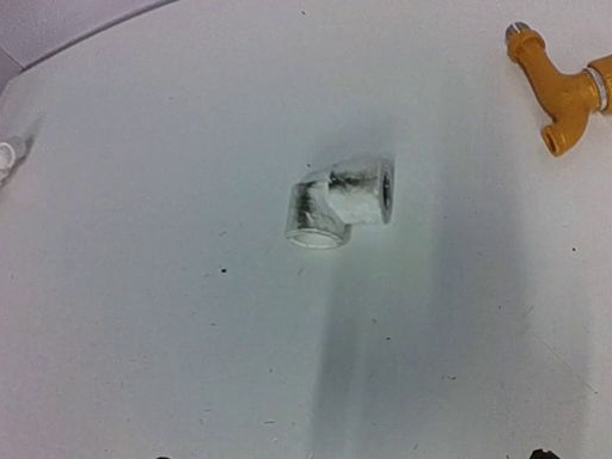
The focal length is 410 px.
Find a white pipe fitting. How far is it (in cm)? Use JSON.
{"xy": [342, 196], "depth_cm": 21.7}
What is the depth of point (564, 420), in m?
0.19
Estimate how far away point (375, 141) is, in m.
0.26
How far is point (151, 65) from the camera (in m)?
0.37
